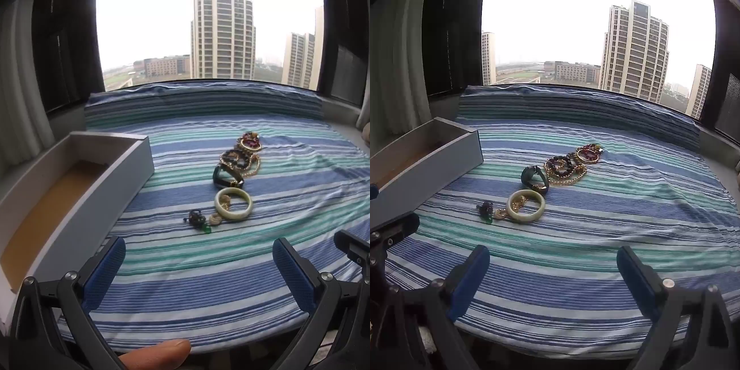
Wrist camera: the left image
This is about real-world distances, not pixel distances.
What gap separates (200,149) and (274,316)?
1.465 ft

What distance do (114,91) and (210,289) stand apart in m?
0.823

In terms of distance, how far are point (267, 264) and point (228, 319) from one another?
111mm

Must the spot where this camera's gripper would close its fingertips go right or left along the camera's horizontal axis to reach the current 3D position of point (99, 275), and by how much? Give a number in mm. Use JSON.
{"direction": "left", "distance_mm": 54}

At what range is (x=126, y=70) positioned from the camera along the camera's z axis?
2.316ft

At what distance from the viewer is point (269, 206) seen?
330mm

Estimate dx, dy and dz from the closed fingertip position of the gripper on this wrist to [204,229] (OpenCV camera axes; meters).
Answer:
(0.025, 0.043, 0.176)

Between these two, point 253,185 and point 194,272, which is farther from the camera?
point 253,185

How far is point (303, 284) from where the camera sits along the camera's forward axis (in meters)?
0.060

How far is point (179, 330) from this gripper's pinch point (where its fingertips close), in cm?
17.3

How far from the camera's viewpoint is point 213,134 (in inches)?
22.13

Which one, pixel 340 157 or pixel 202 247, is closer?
pixel 202 247

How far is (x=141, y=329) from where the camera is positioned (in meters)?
0.182

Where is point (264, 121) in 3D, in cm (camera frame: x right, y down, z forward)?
(32.1, -26.4, 63.7)

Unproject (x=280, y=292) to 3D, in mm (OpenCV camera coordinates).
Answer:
(144, 167, 203)

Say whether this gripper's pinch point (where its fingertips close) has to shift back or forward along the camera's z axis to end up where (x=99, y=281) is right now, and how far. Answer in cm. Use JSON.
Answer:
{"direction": "back", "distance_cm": 5.7}

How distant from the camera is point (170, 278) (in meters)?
0.243

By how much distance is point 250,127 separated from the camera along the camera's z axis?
597mm

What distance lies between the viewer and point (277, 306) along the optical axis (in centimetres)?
18.7

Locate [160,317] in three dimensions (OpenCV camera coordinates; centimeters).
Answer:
(-3.9, 18.9, 19.7)

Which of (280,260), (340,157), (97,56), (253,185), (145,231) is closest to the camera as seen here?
(280,260)

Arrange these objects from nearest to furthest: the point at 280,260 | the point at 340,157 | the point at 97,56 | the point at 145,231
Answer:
the point at 280,260, the point at 145,231, the point at 340,157, the point at 97,56

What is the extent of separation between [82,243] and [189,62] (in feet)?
2.844

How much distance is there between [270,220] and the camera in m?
0.306

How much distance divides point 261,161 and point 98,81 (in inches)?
32.24

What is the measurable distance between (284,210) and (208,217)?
0.159m

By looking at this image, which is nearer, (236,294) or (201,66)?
(236,294)
